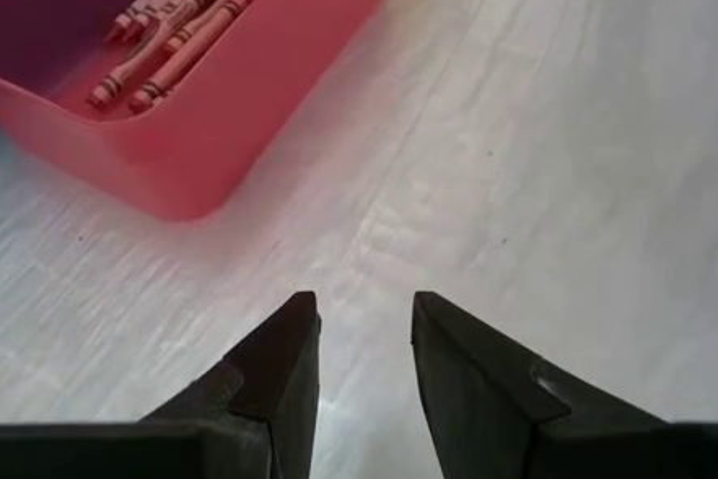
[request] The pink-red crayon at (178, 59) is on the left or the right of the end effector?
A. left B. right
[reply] A
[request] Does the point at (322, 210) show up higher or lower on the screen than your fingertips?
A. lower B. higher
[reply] B
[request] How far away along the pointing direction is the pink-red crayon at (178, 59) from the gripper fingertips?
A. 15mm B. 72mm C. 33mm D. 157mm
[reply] D
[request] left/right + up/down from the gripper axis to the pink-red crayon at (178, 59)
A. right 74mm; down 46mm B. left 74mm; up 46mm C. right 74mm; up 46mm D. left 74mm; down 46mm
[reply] B
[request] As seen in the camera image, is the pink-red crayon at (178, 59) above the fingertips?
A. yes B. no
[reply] A
